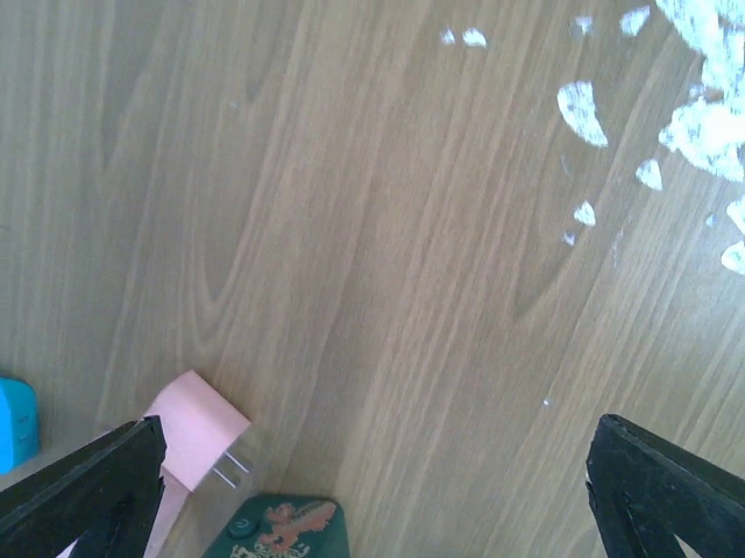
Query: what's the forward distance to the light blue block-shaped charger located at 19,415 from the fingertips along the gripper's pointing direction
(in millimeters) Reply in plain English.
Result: The forward distance from the fingertips along the tool axis to the light blue block-shaped charger located at 19,415 is 132 millimeters.
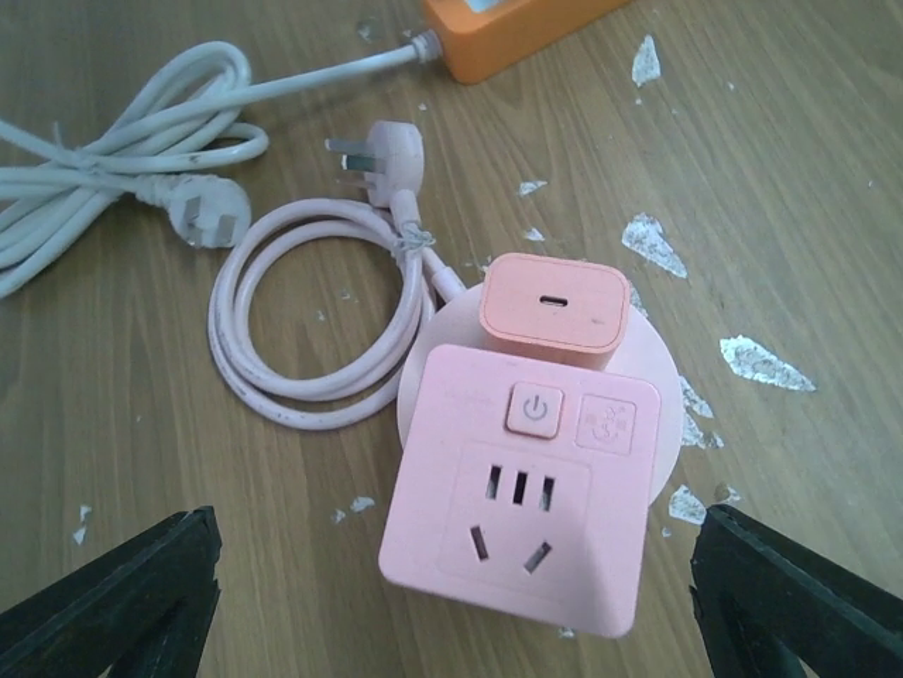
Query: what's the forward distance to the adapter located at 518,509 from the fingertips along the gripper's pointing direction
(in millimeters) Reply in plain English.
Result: The forward distance from the fingertips along the tool axis to the adapter located at 518,509 is 29 millimeters.
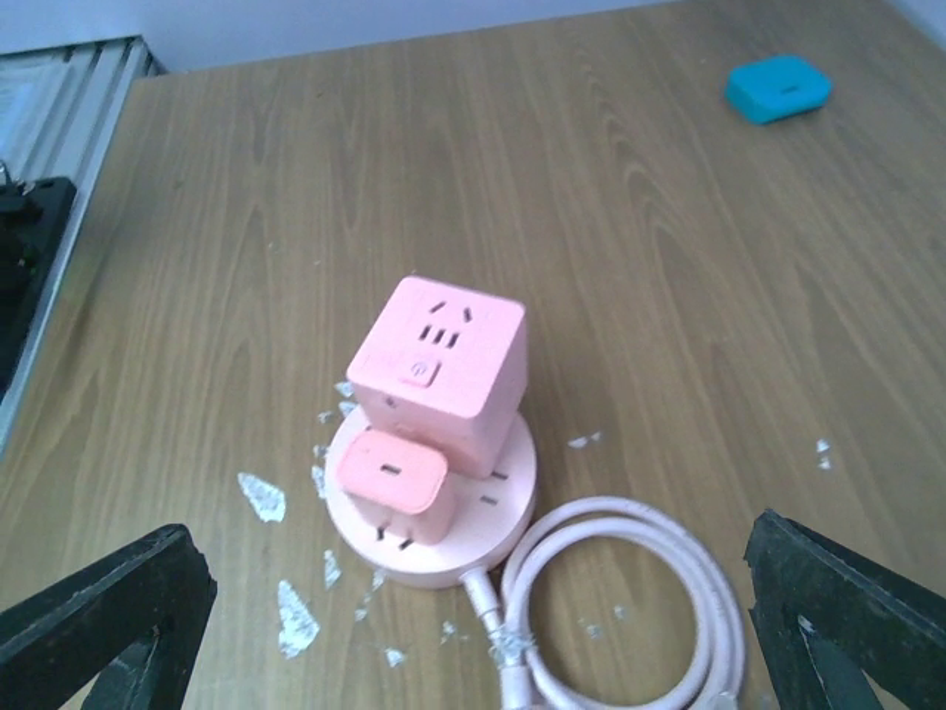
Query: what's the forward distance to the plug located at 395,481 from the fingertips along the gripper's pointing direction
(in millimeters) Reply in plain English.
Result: The forward distance from the fingertips along the tool axis to the plug located at 395,481 is 109 millimeters.
